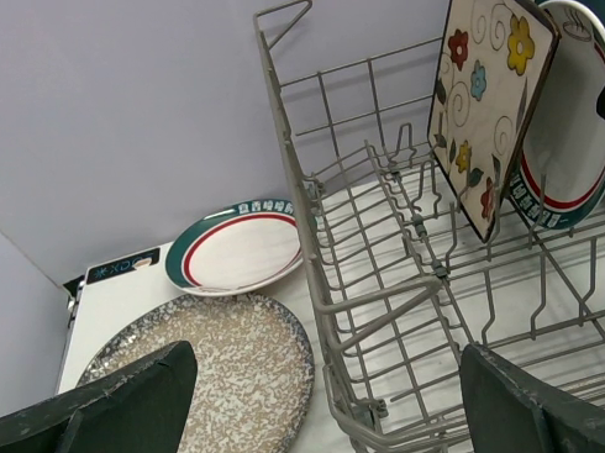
Camera directions only: what left/right, up/down and forward/back move takes the cream flowered square plate located at (501, 41) to the dish rack located at (603, 306)? I need it in cm. Positive means right and down and forward. -> [11, 24, 5]
With respect to the dish rack located at (603, 306), what is the relative position of the speckled grey plate located at (254, 386) along the camera's left/right, up/down and forward/back axes? I need it in cm. Count right and down and forward as positive. -> [-35, 8, 2]
